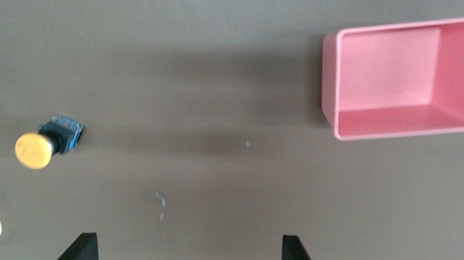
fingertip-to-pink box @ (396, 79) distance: 324mm
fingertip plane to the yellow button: 166mm
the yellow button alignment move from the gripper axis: 174mm to the left, 21mm up
